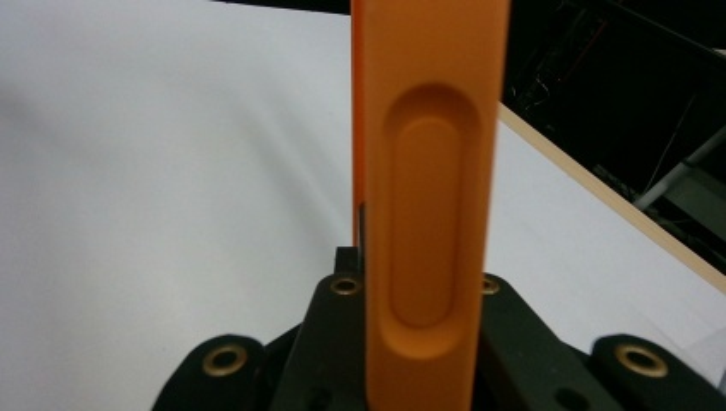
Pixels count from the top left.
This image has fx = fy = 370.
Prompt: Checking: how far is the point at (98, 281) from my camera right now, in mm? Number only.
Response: 184

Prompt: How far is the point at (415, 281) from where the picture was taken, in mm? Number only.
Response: 44

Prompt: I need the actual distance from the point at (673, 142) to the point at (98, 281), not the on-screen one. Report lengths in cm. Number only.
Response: 189.7

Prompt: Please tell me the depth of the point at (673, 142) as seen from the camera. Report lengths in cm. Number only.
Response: 146.6

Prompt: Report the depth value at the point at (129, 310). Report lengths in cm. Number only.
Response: 17.8

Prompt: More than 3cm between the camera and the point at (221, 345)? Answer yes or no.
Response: yes

